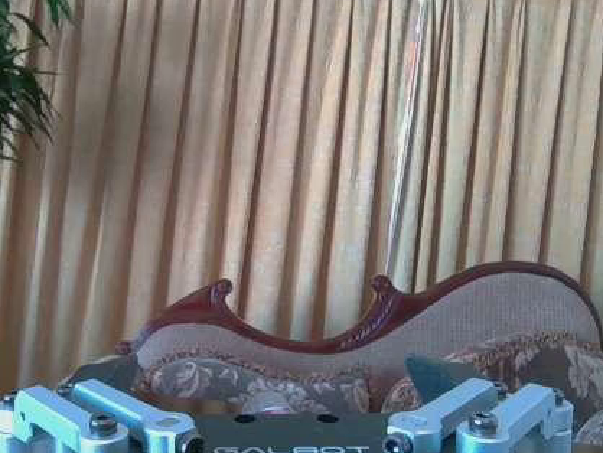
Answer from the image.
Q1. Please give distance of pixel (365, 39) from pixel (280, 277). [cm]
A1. approximately 113.7cm

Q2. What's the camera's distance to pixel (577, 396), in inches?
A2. approximately 69.2in

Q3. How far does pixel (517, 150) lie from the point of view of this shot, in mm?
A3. approximately 2716mm

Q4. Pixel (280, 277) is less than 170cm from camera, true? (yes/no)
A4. no

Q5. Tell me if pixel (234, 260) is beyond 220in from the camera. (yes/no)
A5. no

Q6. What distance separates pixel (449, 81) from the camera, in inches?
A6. approximately 105.0in

